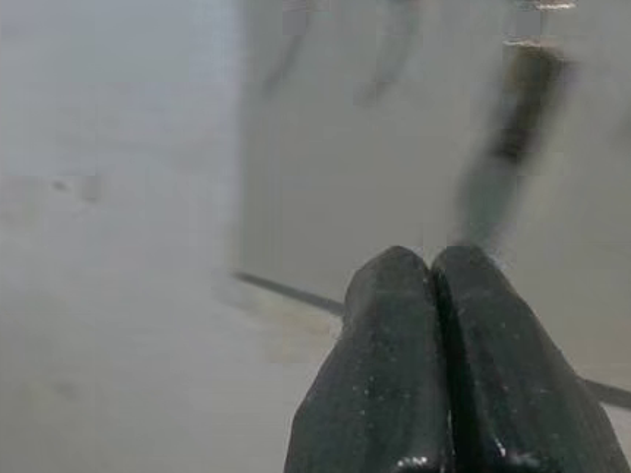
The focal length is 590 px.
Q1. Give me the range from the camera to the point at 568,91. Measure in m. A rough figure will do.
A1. 0.22 m

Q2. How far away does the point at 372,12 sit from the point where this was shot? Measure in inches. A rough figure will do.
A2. 10 in

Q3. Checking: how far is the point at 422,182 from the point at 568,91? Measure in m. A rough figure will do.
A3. 0.07 m

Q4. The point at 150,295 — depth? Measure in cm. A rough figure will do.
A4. 40 cm

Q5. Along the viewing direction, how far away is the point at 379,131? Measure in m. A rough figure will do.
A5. 0.27 m

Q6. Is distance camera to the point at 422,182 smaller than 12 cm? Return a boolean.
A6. false

